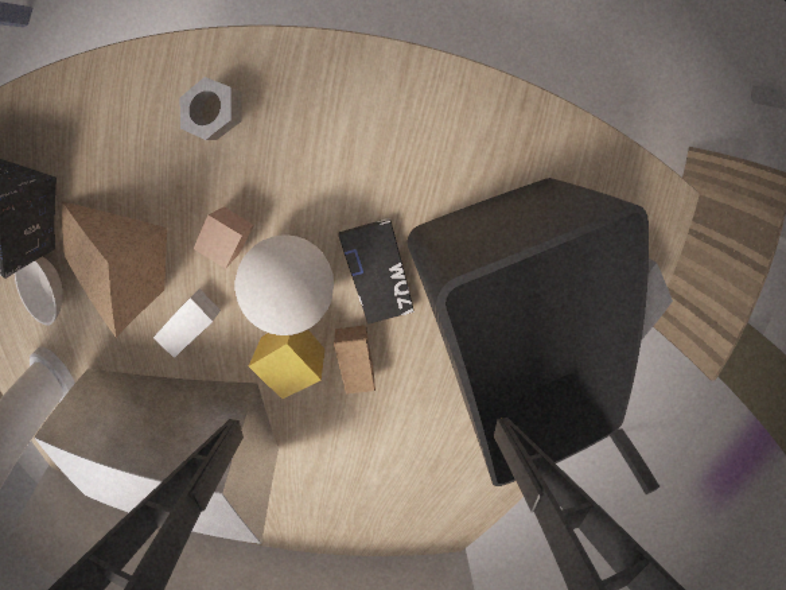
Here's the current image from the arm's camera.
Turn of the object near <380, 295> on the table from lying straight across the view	76°
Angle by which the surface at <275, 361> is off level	1°
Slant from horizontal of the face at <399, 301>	0°
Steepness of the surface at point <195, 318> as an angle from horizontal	0°
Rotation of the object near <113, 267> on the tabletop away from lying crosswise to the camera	20°
